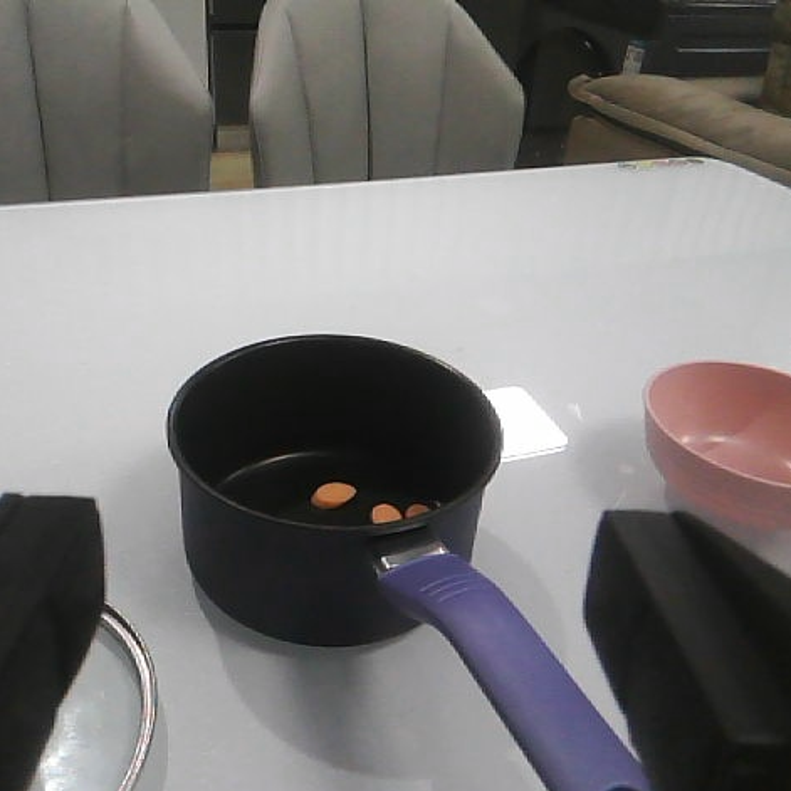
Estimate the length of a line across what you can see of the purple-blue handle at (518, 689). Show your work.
True size ≈ 2.9 cm
Edges: (495, 709), (556, 658)
Size in the image = √((556 − 495)² + (709 − 658)²) = 80 px
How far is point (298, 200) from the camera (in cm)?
93.0
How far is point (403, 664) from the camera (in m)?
0.400
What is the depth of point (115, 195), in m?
1.321
